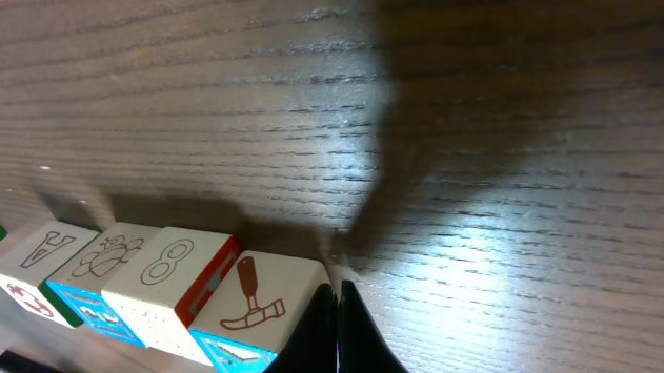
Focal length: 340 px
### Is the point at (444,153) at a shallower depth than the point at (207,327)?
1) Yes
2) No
1

